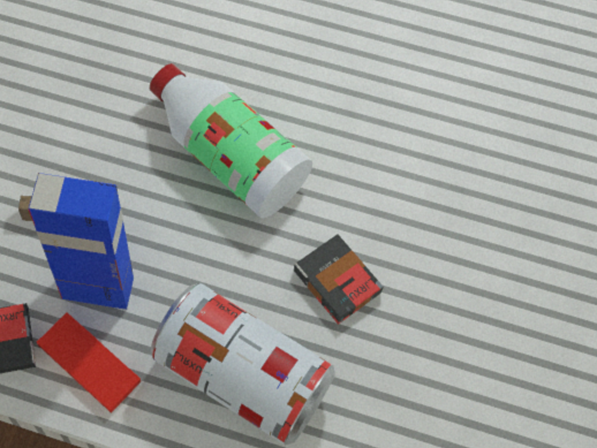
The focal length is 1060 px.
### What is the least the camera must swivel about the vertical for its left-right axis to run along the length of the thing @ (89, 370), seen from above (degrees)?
Approximately 40 degrees

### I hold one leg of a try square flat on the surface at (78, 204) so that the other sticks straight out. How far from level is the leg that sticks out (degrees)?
Approximately 90 degrees

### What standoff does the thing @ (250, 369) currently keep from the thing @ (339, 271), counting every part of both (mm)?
Approximately 44 millimetres

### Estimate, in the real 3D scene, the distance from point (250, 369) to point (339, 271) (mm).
Approximately 127 millimetres

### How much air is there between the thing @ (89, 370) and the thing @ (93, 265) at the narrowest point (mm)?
Approximately 12 millimetres

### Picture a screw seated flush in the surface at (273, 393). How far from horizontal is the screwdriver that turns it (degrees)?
Approximately 64 degrees

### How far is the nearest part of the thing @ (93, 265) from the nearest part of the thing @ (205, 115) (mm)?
Approximately 100 millimetres

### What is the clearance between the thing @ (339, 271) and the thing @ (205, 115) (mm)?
Approximately 46 millimetres

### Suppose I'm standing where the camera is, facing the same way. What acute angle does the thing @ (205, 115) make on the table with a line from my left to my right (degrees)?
Approximately 44 degrees

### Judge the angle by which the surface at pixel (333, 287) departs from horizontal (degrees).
Approximately 0 degrees

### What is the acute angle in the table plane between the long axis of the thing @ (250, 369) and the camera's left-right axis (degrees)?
Approximately 32 degrees

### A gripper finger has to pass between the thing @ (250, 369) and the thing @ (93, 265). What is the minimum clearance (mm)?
Approximately 42 millimetres

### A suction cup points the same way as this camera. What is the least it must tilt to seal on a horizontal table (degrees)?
Approximately 25 degrees

